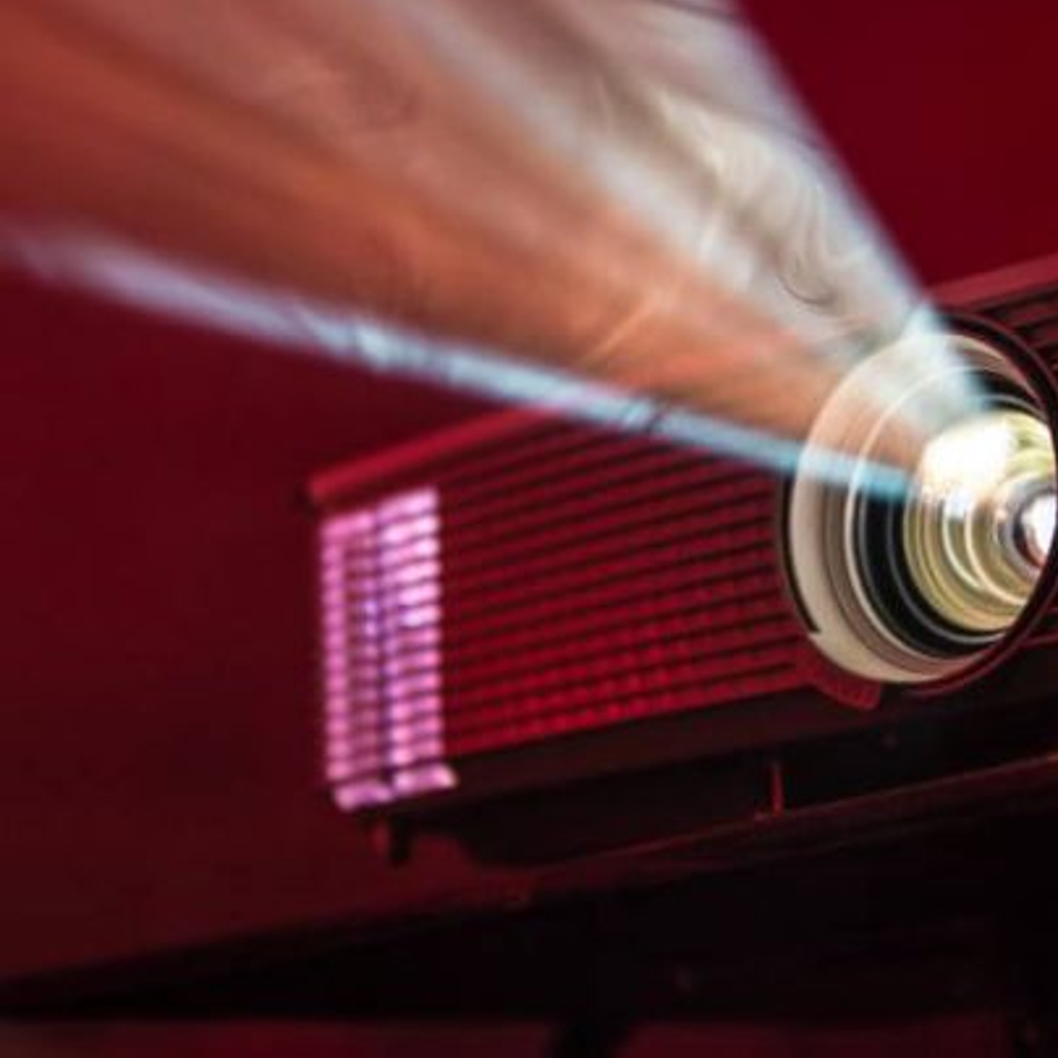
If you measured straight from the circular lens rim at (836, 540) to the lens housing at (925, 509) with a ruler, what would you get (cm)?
Around 2.3 cm
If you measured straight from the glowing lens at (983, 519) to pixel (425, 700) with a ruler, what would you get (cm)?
Around 14.1 cm
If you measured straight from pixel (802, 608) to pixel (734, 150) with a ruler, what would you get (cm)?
Around 26.4 cm
